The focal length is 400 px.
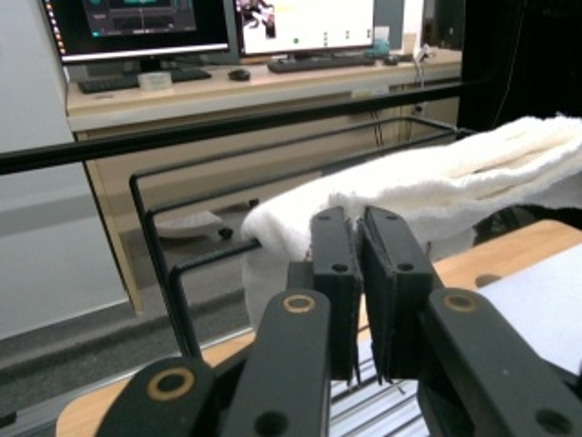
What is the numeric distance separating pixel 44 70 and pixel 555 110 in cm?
161.7

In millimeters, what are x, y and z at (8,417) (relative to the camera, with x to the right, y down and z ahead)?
(-770, 544, 1116)

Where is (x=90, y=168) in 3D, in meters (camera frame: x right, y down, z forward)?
(-0.592, -0.148, 1.197)

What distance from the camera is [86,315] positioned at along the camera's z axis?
53.87 inches

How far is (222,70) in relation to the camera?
1570 millimetres

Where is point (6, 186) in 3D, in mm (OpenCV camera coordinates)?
(-776, -87, 1117)

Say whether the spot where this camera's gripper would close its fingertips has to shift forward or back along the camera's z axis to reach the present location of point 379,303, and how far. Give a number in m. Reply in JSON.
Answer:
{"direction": "back", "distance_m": 0.029}

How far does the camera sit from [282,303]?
70 millimetres

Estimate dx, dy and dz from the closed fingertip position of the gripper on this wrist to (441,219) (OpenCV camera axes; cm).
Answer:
(3.4, -0.7, 1.6)

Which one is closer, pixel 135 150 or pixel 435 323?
pixel 435 323

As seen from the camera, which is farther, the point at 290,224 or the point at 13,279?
the point at 13,279

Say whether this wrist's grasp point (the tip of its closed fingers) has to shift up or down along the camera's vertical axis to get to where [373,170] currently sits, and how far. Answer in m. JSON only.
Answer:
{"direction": "up", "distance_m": 0.026}

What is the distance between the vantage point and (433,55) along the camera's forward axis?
167.8 cm

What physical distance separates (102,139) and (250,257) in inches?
34.71

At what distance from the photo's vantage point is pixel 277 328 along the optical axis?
2.48 inches

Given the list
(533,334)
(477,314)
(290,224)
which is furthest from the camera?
(533,334)

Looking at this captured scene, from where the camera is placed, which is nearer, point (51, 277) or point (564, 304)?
point (564, 304)

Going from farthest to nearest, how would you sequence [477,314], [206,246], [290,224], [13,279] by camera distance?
[206,246]
[13,279]
[290,224]
[477,314]

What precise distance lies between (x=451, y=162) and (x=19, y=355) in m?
1.558

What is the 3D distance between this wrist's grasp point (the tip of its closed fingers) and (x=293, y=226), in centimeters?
2.0

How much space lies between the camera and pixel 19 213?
3.787ft

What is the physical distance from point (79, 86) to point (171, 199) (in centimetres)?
46.5

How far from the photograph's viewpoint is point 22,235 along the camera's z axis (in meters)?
1.181

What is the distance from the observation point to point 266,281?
14.0cm

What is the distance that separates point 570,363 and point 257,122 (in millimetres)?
835

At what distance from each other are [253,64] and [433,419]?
1749mm

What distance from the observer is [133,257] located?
176.9 centimetres
